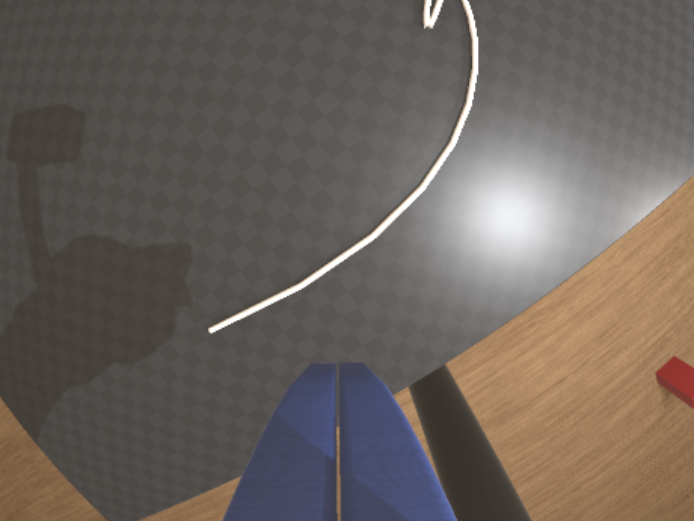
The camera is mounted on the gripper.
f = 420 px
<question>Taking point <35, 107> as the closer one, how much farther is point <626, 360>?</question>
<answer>The gap is 100 cm.</answer>
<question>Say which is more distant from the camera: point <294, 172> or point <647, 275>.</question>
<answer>Point <647, 275> is more distant.</answer>
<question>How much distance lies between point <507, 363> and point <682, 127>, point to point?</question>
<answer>Just about 109 cm.</answer>
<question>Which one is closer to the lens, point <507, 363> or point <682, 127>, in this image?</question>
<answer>Point <682, 127> is closest.</answer>
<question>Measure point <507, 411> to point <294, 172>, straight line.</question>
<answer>Just about 130 cm.</answer>
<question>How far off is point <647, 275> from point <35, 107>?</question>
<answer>I'd say 166 cm.</answer>
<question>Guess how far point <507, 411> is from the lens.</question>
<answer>130 cm or so.</answer>
